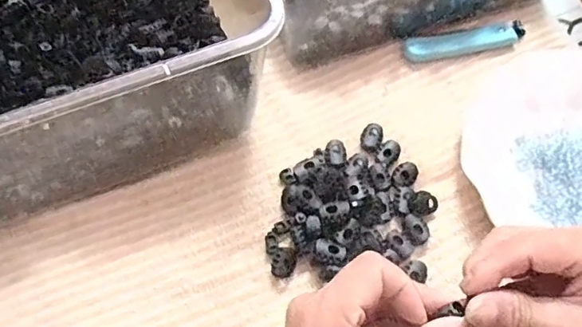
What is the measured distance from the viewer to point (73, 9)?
1.364 feet

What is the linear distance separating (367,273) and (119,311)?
185mm

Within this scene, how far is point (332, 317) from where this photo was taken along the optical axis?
0.256m

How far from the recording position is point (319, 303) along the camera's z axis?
0.259 m

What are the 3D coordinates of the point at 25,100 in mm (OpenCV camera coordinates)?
(-206, -49, 394)

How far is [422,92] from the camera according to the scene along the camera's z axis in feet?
1.407

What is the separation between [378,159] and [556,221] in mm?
136

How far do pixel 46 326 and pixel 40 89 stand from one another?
0.180 metres

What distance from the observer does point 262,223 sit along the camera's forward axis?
14.93 inches

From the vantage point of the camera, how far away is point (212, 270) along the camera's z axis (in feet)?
1.197

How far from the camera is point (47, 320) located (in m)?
0.351

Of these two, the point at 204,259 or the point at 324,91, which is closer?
the point at 204,259

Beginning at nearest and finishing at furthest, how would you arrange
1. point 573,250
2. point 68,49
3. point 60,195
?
point 573,250, point 60,195, point 68,49

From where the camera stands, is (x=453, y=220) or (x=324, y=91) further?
(x=324, y=91)

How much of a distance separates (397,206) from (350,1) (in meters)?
0.173

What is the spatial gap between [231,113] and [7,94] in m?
0.171

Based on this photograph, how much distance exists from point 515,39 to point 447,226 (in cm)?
19.1

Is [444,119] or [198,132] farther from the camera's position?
[444,119]

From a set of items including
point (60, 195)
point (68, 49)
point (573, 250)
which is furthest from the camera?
point (68, 49)

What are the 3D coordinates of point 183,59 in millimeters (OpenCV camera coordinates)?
(-57, -55, 269)

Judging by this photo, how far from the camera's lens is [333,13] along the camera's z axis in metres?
0.406

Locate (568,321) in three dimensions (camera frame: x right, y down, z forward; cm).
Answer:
(14.2, 8.1, 26.1)

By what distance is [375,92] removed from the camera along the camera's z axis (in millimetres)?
431
